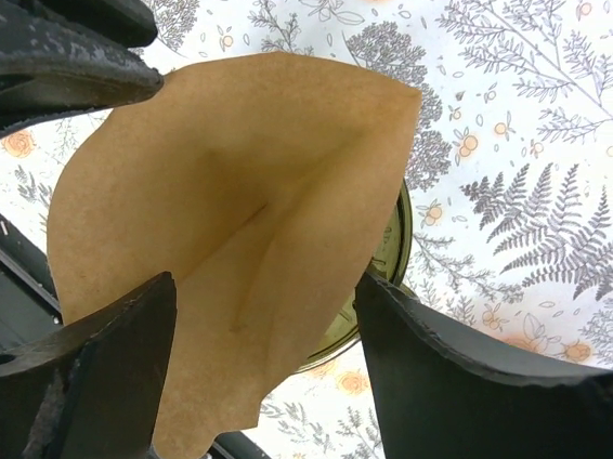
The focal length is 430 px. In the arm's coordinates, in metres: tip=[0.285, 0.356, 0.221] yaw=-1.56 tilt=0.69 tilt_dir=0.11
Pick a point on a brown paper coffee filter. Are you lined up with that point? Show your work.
Brown paper coffee filter: at (248, 182)
Going straight down, the gripper lands at: (265, 286)
Offset right in the picture ≈ -0.004 m
Offset up in the picture ≈ 0.037 m
Picture right, in the arm's axes = (cos(yaw), sin(yaw)) = (cos(-1.56), sin(-1.56)) = (0.011, -1.000)
Picture up, in the arm's axes = (-sin(yaw), cos(yaw)) = (1.000, 0.011)
Move = offset right × picture right + offset up × picture up = -0.004 × (0.011, -1.000) + 0.037 × (1.000, 0.011) = (0.037, 0.004) m
New position = tip + move = (0.285, 0.356) + (0.037, 0.004) = (0.322, 0.360) m
Distance to move = √(0.037² + 0.004²) = 0.037 m
Lined up (within 0.02 m)? 0.037 ≥ 0.02, so no
